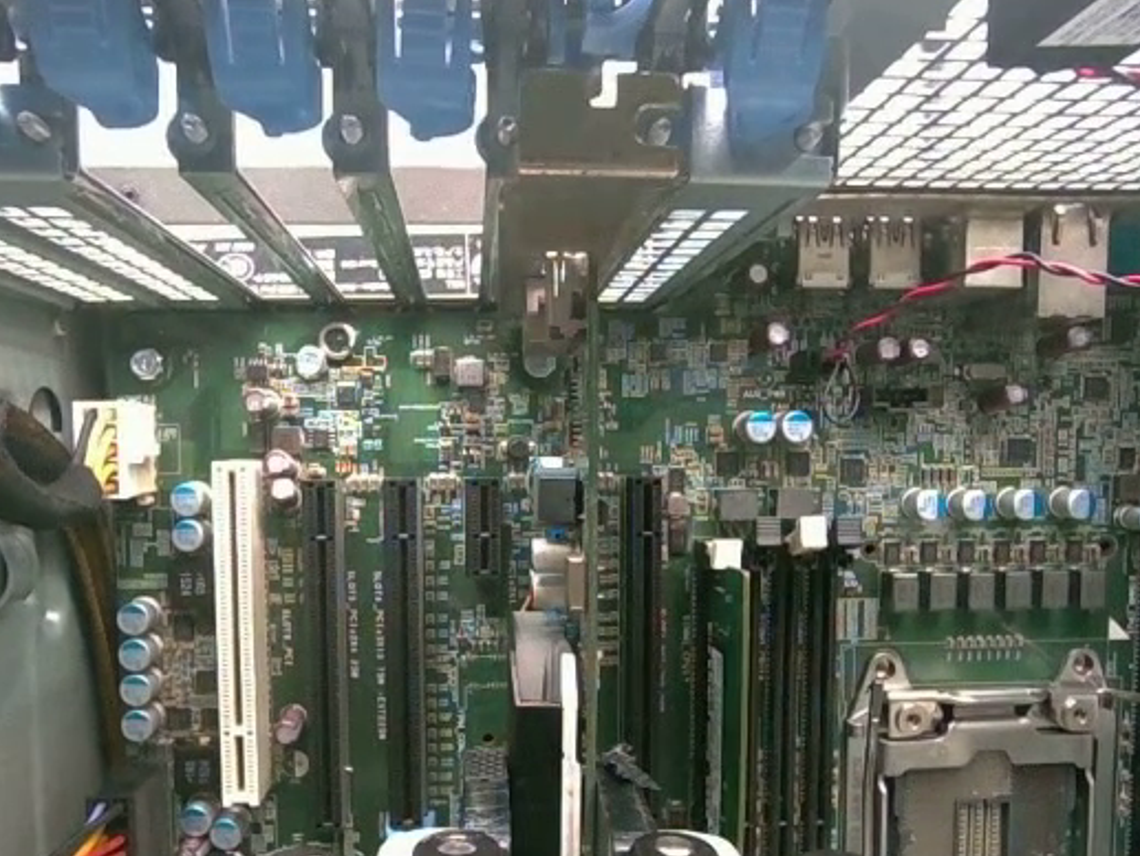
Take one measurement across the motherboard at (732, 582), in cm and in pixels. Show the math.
True size ≈ 27.5 cm
Edge pixels: (116, 534), (1139, 614)
Apparent size = √((1139 − 116)² + (614 − 534)²) = 1026 px
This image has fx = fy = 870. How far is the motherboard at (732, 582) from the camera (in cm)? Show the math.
Depth = focal length × true size / apparent size = 870 × 27.5 / 1026 = 23.3 cm
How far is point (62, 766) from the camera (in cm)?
20.8
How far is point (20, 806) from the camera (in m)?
0.190
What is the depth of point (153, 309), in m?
0.218
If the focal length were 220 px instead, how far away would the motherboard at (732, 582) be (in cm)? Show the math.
Depth = focal length × true size / apparent size = 220 × 27.5 / 1026 = 5.9 cm
